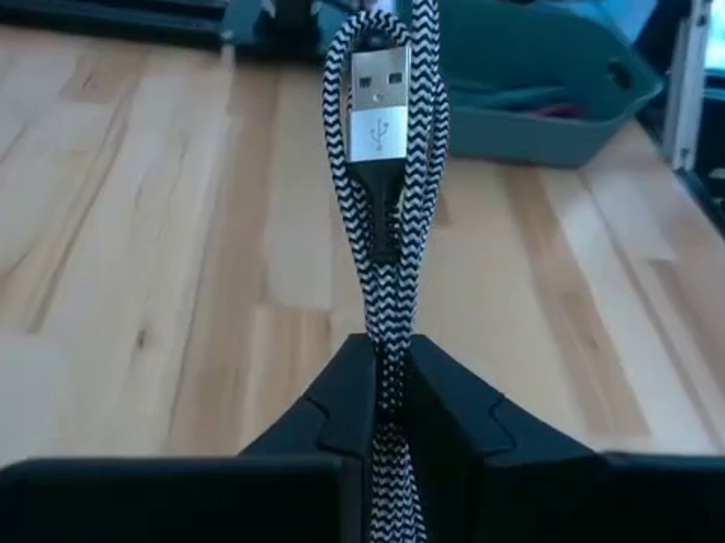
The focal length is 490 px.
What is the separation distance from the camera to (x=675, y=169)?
18.23 inches

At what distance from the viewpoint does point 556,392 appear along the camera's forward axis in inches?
11.04

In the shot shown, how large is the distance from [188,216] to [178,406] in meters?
0.14

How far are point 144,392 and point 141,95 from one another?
275mm

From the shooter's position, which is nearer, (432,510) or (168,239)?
(432,510)

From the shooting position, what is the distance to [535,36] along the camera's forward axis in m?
0.46

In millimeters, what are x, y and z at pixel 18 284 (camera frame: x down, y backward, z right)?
(7, -267, -194)

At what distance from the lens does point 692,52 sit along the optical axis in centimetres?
45.8

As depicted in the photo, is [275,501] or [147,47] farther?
[147,47]

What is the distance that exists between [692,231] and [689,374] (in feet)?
0.50

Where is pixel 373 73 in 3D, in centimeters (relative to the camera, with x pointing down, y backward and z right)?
(-3.8, -9.3, 0.2)

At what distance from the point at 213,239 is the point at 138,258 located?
0.155 feet

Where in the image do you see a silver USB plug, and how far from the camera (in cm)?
(379,94), 9.3 cm

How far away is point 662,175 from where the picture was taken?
452 millimetres

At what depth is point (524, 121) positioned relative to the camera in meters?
0.38

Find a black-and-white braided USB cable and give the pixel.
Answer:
(382, 227)

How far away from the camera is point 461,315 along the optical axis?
306 millimetres

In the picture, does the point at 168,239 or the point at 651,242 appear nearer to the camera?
the point at 168,239

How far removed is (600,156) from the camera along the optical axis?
457 millimetres
